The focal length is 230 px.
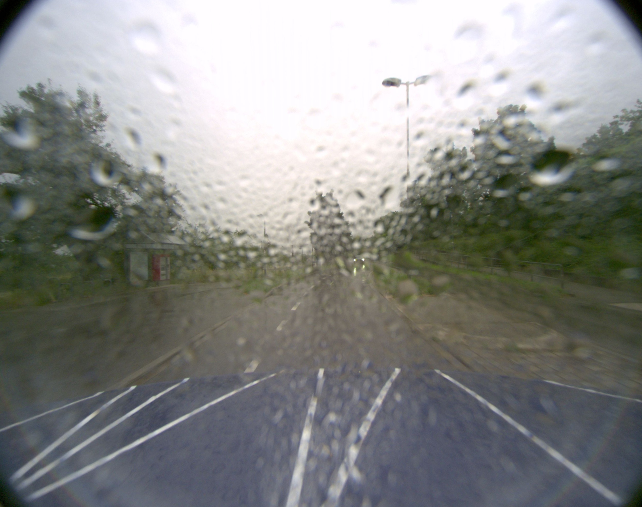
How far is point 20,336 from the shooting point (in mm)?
4920

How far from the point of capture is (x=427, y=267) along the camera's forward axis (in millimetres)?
21401

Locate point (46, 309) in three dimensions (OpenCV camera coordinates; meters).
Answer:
(-9.53, 1.86, 7.80)

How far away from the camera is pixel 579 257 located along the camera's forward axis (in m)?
10.1

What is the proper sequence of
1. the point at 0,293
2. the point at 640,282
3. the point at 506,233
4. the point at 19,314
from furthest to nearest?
the point at 506,233
the point at 0,293
the point at 640,282
the point at 19,314

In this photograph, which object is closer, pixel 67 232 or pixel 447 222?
pixel 67 232

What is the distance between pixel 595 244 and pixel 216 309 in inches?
658

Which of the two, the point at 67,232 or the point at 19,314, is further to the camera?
the point at 67,232

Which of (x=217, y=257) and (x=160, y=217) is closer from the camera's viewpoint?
(x=160, y=217)

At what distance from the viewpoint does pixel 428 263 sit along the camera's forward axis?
934 inches

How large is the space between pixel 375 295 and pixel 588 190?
1251 cm

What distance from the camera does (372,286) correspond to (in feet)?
35.8

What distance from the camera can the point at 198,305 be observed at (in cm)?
773

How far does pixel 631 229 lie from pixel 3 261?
36.1 meters

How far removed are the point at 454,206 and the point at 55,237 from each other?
32.6 m

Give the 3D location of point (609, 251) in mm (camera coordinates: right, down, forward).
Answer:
(11979, -184, 9387)

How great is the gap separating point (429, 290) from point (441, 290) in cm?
159

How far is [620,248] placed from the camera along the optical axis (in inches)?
368

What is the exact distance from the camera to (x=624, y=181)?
9632 millimetres

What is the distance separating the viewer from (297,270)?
17955mm

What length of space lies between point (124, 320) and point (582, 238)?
1991 cm

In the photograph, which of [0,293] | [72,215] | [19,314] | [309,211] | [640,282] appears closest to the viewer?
[19,314]

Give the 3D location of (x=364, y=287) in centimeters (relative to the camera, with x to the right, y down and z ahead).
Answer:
(196, 147, 1043)
